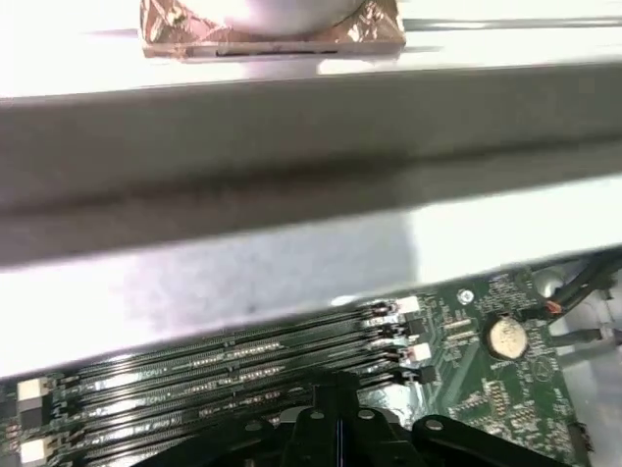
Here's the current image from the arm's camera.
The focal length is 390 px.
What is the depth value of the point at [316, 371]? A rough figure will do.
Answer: 173 mm.
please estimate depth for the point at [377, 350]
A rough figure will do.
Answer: 179 mm.
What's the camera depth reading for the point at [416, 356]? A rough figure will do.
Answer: 168 mm.
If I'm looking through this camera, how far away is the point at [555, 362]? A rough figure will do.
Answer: 201 mm.
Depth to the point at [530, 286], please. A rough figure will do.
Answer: 208 mm.
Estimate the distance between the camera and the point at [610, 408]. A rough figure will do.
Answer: 216 mm.
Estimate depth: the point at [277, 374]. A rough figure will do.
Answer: 169 mm.
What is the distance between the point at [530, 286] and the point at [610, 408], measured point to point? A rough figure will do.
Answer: 87 mm.
